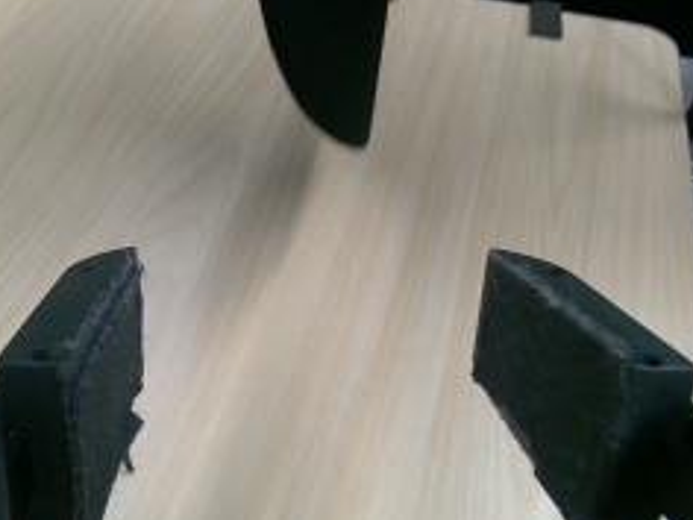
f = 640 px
lens-to-surface at (682, 374) distance - 7.4cm.
sensor-to-surface at (115, 157) distance - 32.8cm.
nearer of the surface at (600, 42) and the surface at (221, 389) - The surface at (221, 389).
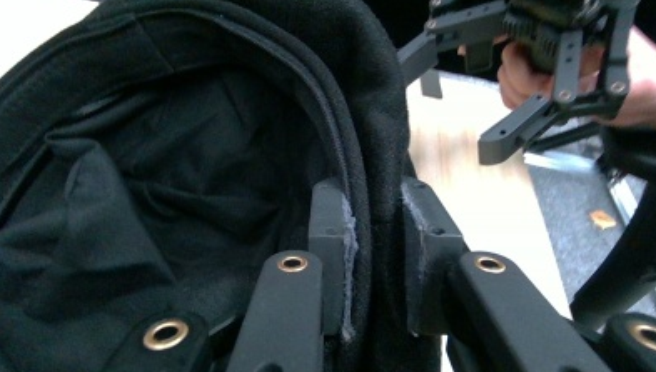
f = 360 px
lens-to-surface at (538, 321) distance - 5.3cm.
sensor-to-surface at (17, 95) distance - 12.8cm.
nearer of the surface at (214, 129) and the surface at (463, 207) - The surface at (214, 129).
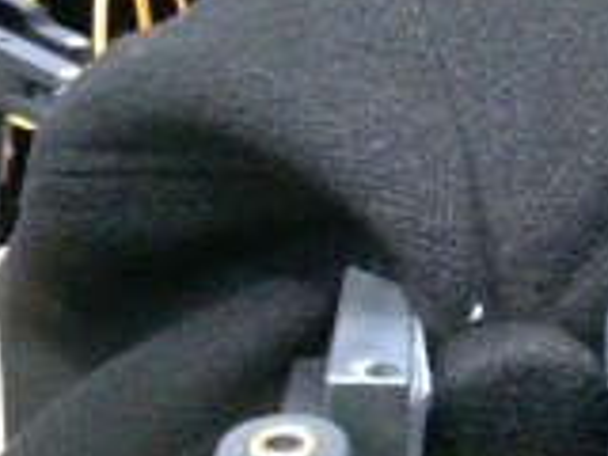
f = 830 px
lens-to-surface at (454, 43) distance - 9.2cm.
sensor-to-surface at (39, 389) distance - 11.8cm.
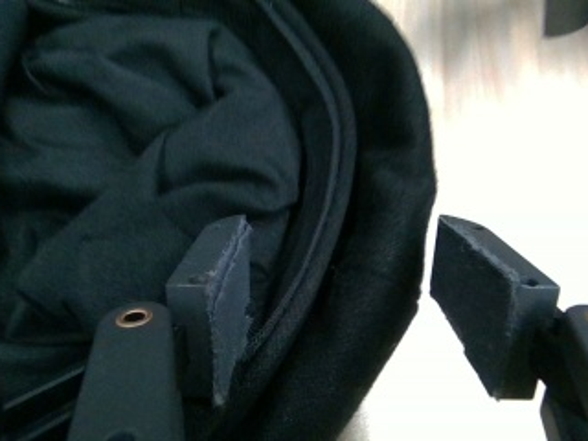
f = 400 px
lens-to-surface at (245, 287) distance - 8.6cm.
sensor-to-surface at (61, 392) distance - 7.1cm.
